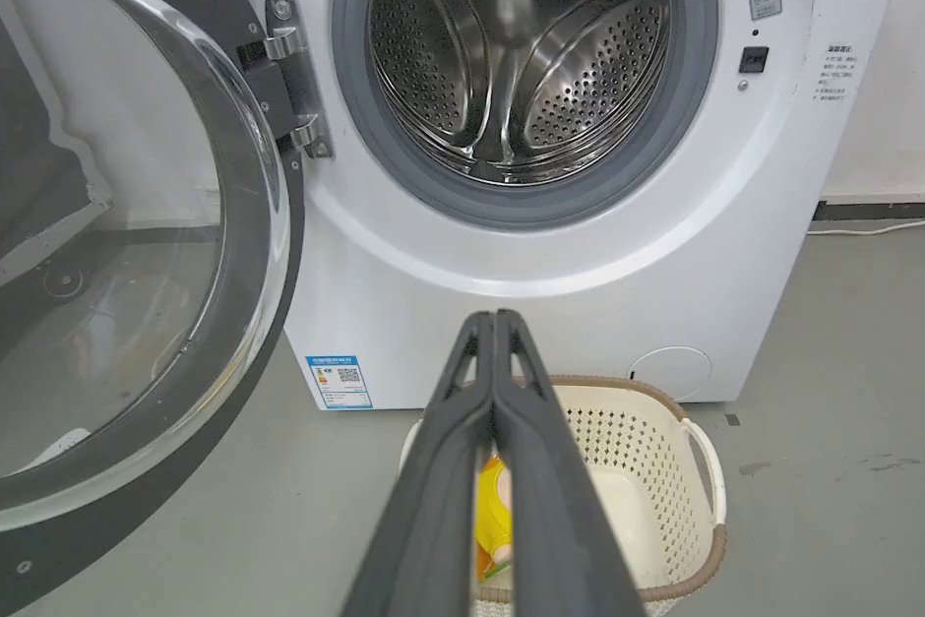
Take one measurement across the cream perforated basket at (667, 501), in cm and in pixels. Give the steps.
True size ≈ 22.8 cm
Edges: (617, 379), (702, 585)
Apparent size = sqrt((702 - 617)^2 + (585 - 379)^2) = 223 px
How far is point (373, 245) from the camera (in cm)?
53.3
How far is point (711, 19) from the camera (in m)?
0.401
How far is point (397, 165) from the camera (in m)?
0.490
